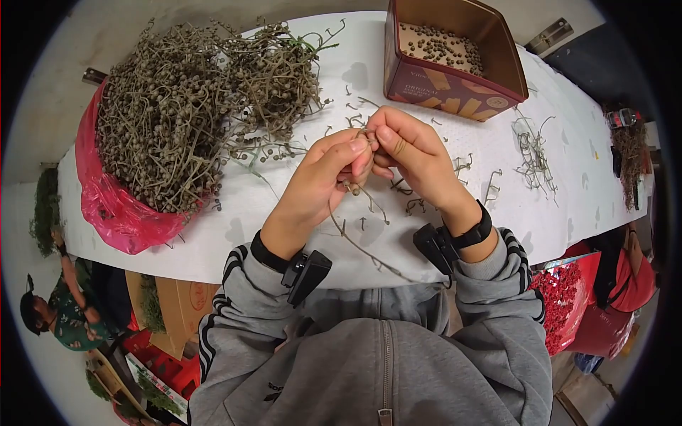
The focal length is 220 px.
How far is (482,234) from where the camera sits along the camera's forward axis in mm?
211

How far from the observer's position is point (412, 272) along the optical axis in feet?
1.05

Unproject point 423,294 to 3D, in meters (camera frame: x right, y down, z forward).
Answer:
(0.179, 0.153, 0.392)

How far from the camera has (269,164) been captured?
0.32 metres

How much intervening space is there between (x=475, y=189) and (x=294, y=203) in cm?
28.1

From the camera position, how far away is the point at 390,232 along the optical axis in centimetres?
31.4

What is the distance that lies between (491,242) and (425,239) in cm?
9.3

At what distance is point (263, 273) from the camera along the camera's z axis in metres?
0.26

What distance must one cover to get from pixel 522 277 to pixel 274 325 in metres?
0.35

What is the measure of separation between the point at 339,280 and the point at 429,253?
149mm

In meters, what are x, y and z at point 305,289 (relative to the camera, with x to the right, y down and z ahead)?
(-0.033, 0.085, 0.249)

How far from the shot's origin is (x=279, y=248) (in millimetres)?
243

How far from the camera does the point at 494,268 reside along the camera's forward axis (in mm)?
225

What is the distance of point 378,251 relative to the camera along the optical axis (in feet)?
1.04

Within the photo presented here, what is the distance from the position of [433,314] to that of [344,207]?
0.29 metres

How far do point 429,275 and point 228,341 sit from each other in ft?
1.02

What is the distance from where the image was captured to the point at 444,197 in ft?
0.61

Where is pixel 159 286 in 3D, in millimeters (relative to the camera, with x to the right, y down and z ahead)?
(-676, 269, 619)
